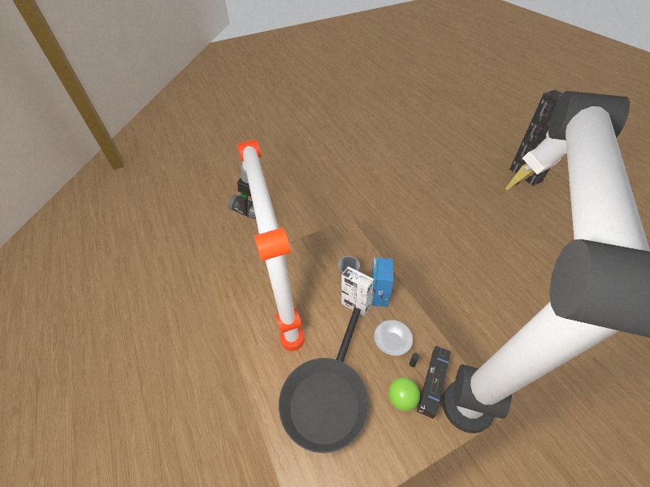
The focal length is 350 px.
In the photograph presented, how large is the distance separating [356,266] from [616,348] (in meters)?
1.430

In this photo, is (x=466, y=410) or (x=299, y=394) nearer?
(x=466, y=410)

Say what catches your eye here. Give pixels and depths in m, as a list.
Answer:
- box [382,282]: 1.068 m
- bowl [393,338]: 1.096 m
- pan [325,401]: 0.980 m

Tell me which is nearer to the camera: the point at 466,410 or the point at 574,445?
the point at 466,410

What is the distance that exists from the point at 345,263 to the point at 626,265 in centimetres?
87.6

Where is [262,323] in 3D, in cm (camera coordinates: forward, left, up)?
(114.7, 20.3, -25.9)

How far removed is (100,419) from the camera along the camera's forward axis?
1.553 m

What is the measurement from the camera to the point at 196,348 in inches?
69.04

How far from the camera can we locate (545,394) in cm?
156.2

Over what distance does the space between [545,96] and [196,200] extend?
2328mm

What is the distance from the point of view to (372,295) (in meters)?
1.127

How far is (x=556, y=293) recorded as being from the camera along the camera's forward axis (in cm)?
45.2

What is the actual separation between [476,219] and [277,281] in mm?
1832

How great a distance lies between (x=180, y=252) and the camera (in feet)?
7.106

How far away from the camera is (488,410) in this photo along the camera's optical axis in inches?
32.26

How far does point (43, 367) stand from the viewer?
1.715 m

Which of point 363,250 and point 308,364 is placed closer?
point 308,364

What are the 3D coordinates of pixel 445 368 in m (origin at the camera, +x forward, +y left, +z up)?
(0.990, -0.337, -0.350)
